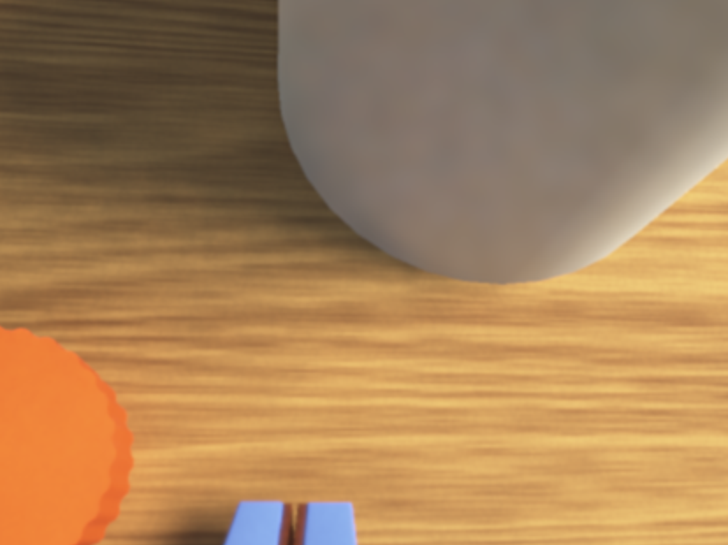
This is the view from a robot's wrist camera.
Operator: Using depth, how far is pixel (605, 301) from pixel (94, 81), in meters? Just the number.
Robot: 0.092
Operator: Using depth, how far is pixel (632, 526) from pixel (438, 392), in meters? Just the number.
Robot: 0.035
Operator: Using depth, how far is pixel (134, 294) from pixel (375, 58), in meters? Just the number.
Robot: 0.058
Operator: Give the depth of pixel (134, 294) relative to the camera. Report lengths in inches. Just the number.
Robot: 4.8
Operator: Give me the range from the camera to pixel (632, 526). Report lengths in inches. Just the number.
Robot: 4.7
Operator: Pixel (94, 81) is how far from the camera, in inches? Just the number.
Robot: 5.2
